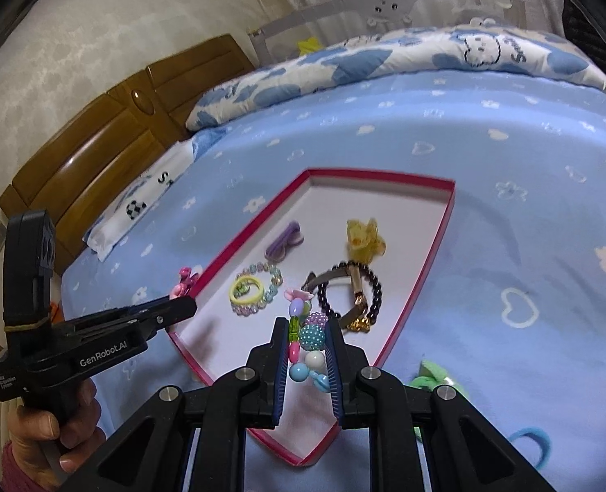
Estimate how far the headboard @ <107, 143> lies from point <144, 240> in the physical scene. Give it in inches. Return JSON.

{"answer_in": 30.6}

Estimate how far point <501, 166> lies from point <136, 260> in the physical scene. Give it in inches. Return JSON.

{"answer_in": 26.9}

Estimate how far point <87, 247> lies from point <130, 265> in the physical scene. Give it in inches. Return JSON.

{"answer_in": 23.4}

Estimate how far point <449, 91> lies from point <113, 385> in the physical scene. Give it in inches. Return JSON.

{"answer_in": 34.2}

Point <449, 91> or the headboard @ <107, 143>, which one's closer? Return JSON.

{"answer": "point <449, 91>"}

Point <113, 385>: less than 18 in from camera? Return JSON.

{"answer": true}

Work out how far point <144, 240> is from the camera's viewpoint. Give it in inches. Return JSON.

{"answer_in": 21.2}

